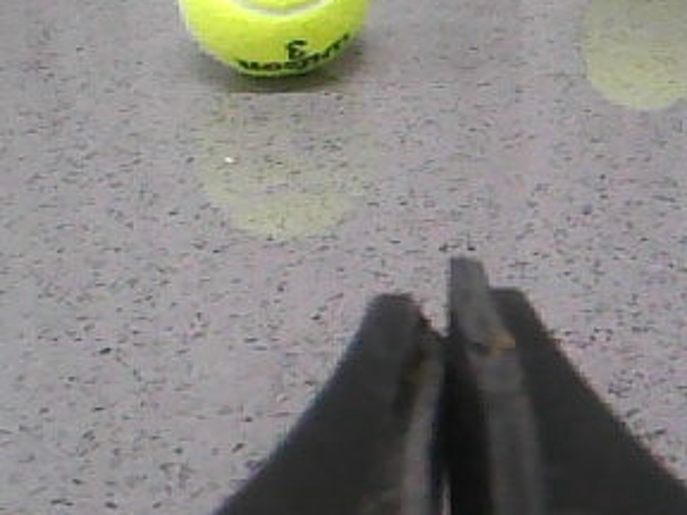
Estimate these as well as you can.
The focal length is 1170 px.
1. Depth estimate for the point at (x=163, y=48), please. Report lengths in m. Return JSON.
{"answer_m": 0.445}
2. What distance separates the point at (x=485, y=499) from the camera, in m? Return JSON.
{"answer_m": 0.095}
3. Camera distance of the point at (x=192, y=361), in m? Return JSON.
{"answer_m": 0.271}
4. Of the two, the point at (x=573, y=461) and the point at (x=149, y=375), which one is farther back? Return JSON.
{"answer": "point at (x=149, y=375)"}
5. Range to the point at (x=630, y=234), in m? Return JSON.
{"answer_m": 0.308}
